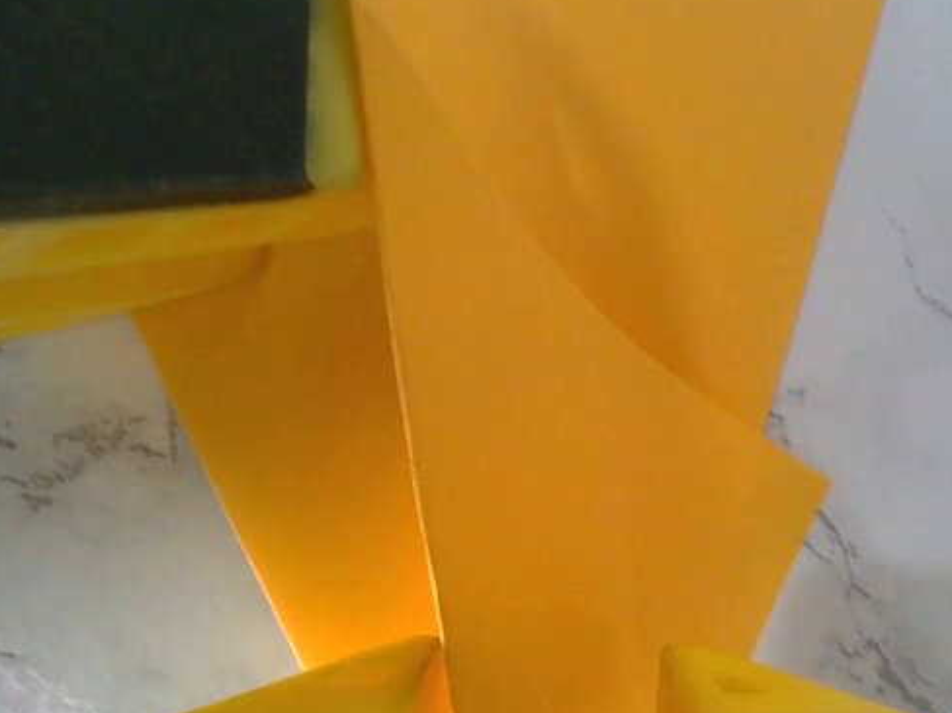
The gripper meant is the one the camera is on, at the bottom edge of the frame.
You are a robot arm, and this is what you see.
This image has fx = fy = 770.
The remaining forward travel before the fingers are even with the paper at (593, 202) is 4 cm.
